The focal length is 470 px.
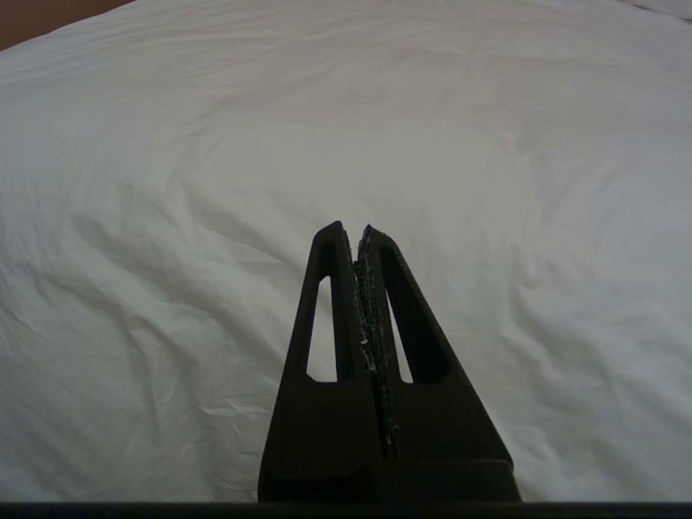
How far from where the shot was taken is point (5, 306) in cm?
40.4

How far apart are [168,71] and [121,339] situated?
1.118 ft

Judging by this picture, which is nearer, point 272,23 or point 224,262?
point 224,262

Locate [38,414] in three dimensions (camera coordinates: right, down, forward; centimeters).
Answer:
(-28.8, 14.5, 41.7)

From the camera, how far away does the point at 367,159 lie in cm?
41.2

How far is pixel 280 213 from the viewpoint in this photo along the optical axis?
0.38 meters

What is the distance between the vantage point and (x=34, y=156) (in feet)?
1.36

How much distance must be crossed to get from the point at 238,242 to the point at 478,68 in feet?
1.54

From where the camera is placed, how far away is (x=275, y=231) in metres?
0.37

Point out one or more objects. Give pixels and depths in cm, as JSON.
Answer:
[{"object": "creased duvet", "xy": [148, 215], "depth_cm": 38.1}]

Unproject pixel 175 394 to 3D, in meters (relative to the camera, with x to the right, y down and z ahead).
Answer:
(-0.154, 0.121, 0.409)

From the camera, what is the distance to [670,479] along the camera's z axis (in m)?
0.38

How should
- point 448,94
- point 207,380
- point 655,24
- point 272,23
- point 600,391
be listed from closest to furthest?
point 600,391 < point 207,380 < point 448,94 < point 272,23 < point 655,24

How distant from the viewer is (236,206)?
1.243ft

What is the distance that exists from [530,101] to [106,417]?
0.56 meters

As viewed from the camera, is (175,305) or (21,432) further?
(21,432)

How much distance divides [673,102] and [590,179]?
11.04 inches

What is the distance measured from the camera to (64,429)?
16.43 inches
